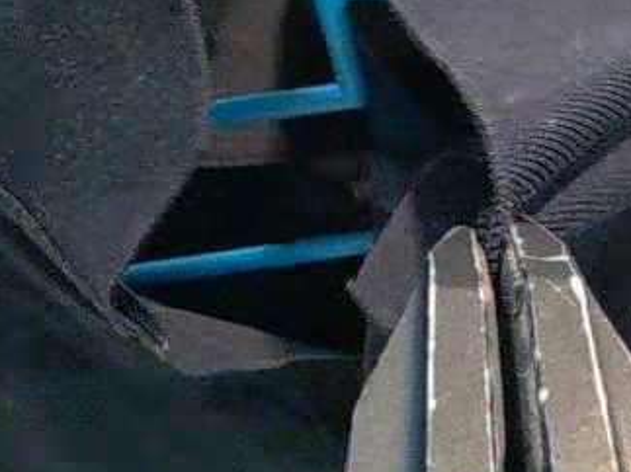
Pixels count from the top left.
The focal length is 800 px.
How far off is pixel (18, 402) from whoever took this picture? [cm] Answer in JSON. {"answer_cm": 21.7}
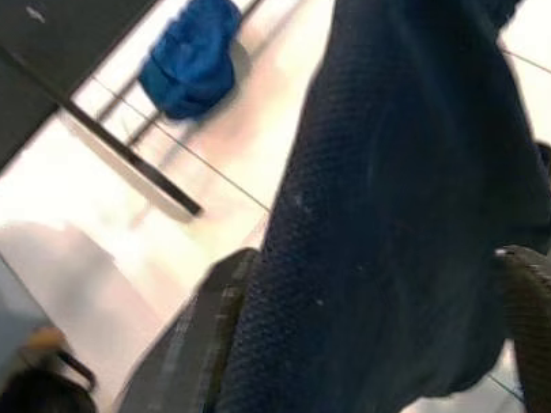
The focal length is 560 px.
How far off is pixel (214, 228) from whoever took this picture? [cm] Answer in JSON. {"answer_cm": 107.0}
